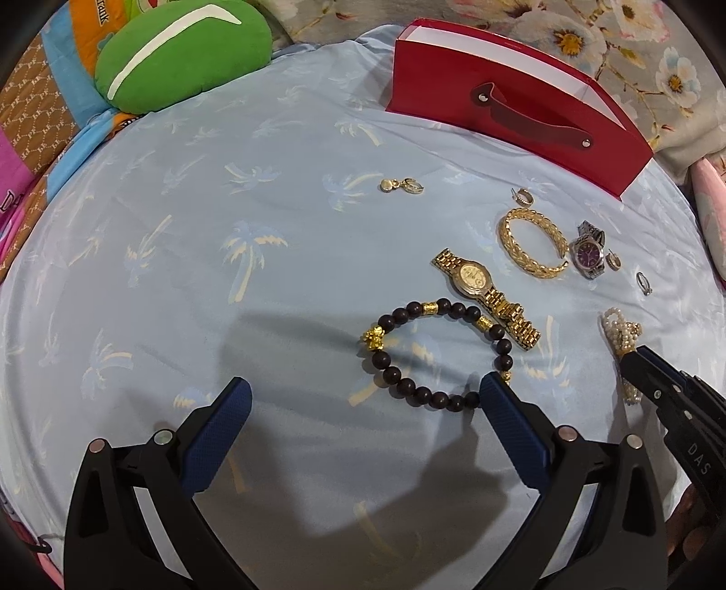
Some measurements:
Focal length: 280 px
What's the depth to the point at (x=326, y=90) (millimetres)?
289 millimetres
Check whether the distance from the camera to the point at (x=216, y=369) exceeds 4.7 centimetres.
yes
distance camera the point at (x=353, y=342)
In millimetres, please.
127 millimetres
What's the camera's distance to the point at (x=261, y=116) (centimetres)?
24.8 centimetres
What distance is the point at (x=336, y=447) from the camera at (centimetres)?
10.3 centimetres
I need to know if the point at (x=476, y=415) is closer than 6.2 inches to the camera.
yes
